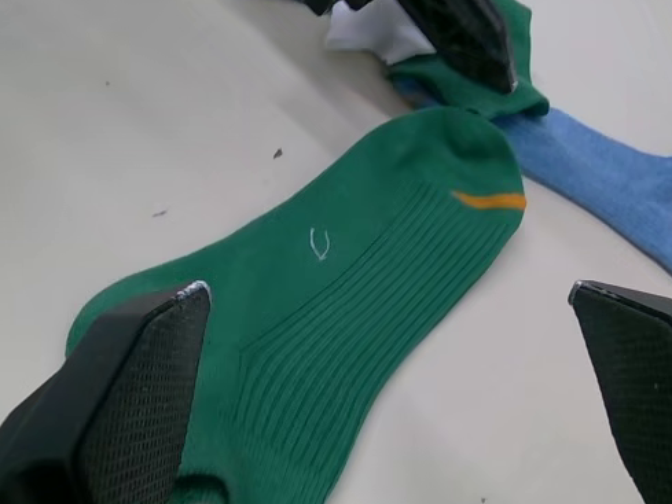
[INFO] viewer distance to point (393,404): 18.5 centimetres
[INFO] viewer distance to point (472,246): 23.5 centimetres
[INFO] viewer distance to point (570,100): 33.5 centimetres
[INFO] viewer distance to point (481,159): 26.3 centimetres
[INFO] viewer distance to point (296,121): 24.9 centimetres
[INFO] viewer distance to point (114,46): 23.8 centimetres
